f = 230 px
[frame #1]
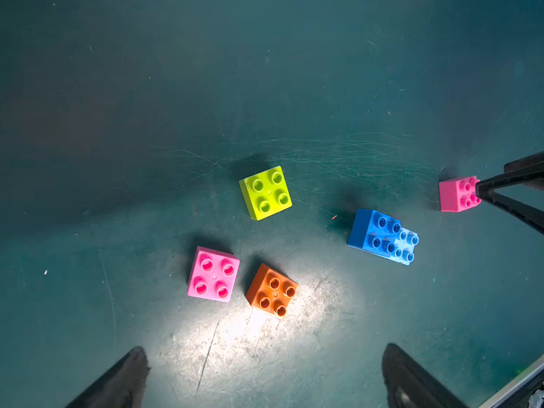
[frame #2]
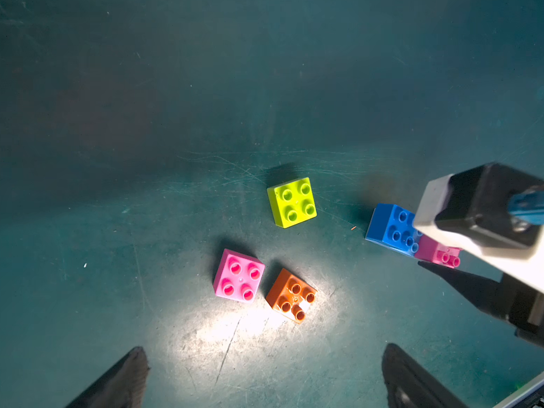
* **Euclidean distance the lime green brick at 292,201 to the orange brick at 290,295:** 74 mm
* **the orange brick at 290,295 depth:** 196 mm
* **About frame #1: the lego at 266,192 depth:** 179 mm
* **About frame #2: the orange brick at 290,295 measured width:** 36 mm
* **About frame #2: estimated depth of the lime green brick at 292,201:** 187 mm
